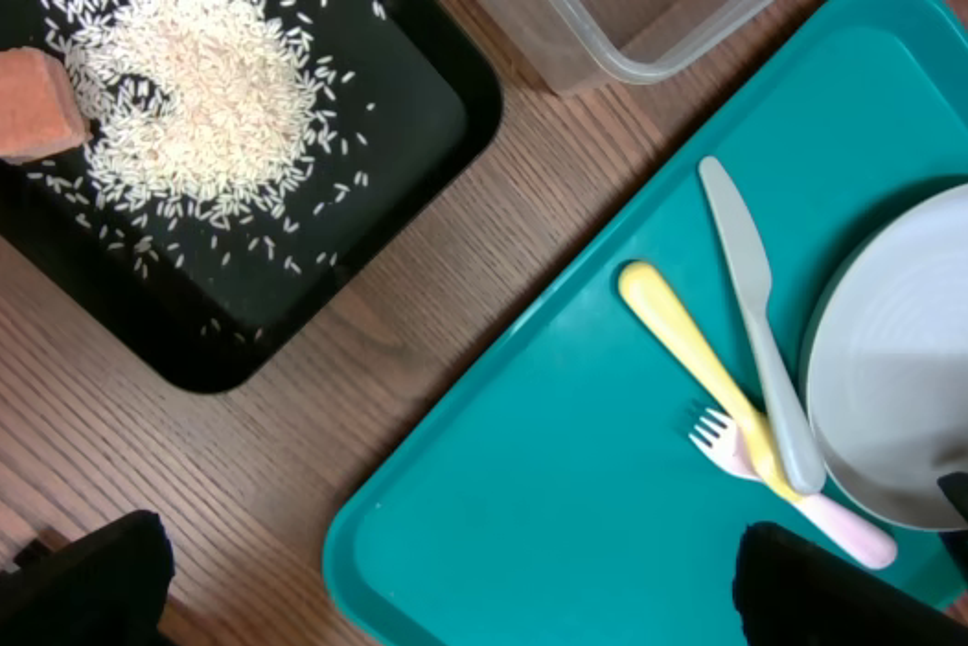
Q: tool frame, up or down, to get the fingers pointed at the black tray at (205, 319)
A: The gripper should go down.
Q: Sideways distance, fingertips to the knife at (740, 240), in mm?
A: Roughly 143 mm right for the knife at (740, 240).
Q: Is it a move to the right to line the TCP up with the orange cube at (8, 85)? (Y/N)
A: N
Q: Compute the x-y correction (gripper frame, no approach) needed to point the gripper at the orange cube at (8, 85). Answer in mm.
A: Shift 176 mm left and 57 mm up.
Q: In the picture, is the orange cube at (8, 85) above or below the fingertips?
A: The orange cube at (8, 85) appears above the fingertips in the picture.
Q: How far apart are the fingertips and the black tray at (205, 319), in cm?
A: About 22 cm straight-line.
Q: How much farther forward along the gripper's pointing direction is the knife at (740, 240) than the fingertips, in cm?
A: 22 cm.
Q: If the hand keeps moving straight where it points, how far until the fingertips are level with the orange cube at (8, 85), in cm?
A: That'd be 18 cm.
